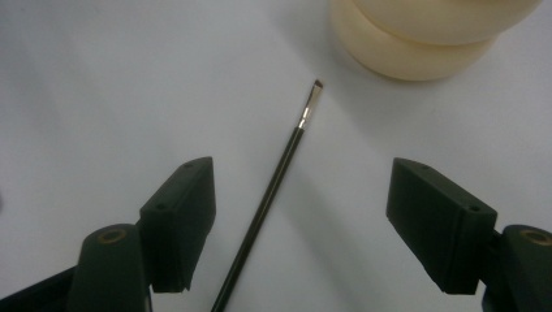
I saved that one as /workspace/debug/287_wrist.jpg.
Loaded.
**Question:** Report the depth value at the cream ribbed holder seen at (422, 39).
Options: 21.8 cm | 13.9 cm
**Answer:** 13.9 cm

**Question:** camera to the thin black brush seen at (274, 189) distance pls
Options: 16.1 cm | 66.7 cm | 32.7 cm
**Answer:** 16.1 cm

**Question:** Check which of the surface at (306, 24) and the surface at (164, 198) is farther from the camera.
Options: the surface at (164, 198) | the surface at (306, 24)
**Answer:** the surface at (306, 24)

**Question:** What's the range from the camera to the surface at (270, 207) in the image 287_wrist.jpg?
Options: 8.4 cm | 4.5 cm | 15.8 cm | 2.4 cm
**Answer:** 15.8 cm

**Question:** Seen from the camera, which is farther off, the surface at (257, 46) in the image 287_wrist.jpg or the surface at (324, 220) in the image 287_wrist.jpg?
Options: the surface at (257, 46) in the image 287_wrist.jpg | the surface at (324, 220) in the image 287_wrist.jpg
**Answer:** the surface at (257, 46) in the image 287_wrist.jpg

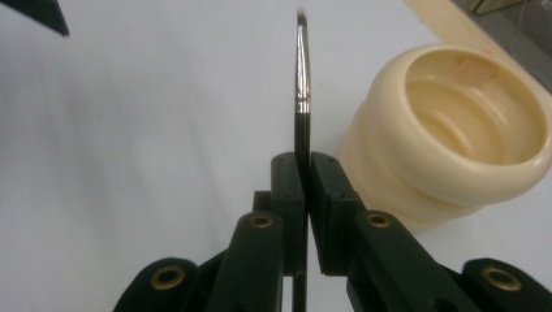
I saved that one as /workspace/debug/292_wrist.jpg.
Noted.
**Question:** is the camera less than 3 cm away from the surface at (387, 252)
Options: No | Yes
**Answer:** No

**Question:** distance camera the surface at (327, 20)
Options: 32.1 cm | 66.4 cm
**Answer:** 32.1 cm

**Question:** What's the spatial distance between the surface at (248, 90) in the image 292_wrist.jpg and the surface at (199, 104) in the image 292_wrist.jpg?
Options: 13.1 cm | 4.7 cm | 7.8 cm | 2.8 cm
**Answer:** 4.7 cm

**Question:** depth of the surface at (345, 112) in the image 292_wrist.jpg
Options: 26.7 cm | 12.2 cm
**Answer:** 26.7 cm

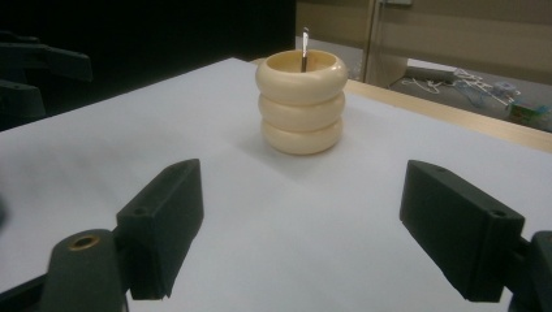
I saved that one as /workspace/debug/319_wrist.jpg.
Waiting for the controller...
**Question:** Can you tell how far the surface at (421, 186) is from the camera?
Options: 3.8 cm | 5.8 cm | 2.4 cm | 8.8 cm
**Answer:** 8.8 cm

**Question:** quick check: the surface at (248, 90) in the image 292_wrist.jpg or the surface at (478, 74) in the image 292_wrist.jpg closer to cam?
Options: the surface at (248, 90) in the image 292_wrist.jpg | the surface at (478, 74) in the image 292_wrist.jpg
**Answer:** the surface at (478, 74) in the image 292_wrist.jpg

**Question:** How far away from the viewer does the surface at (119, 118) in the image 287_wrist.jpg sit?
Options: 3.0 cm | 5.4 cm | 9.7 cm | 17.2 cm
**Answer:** 17.2 cm

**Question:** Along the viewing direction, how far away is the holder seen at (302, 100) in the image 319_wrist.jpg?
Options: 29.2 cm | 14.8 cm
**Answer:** 29.2 cm

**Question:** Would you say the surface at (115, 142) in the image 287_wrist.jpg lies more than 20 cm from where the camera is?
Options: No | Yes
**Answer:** No

